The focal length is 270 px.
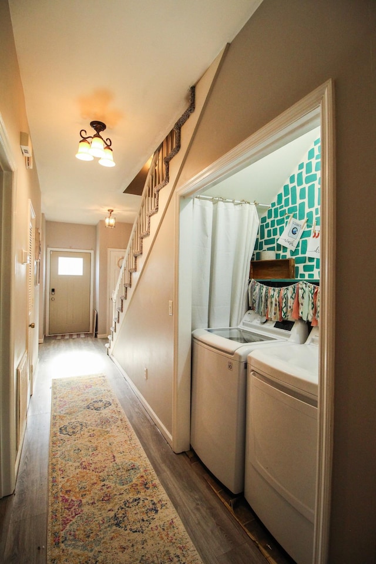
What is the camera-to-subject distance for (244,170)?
7.20ft

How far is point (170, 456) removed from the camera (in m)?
2.06

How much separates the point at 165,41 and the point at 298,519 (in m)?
2.54

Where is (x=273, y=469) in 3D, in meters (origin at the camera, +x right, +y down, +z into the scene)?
(0.43, 0.94, 1.34)

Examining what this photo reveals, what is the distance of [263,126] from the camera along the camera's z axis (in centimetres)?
122

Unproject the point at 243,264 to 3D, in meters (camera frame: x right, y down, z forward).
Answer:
(0.49, -0.15, 2.38)

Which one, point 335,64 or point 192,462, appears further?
point 192,462

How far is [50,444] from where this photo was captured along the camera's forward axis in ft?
7.23

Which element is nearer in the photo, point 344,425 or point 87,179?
point 344,425

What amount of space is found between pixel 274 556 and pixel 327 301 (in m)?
1.33

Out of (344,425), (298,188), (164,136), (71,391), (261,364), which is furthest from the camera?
(71,391)

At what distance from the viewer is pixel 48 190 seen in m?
4.07

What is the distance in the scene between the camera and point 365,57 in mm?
819

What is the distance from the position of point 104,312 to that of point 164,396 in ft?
13.4

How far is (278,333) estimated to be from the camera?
2.02 metres

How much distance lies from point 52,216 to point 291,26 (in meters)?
5.70

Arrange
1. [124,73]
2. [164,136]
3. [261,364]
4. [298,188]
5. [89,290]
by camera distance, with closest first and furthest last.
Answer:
[261,364] < [124,73] < [298,188] < [164,136] < [89,290]

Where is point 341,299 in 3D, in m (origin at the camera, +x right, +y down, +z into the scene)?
(0.51, 0.06, 0.89)

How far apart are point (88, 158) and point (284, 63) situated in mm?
1749

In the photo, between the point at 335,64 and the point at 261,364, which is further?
the point at 261,364

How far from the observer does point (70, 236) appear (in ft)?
20.7

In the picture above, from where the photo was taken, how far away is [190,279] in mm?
2117

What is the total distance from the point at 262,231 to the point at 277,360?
1.46 meters
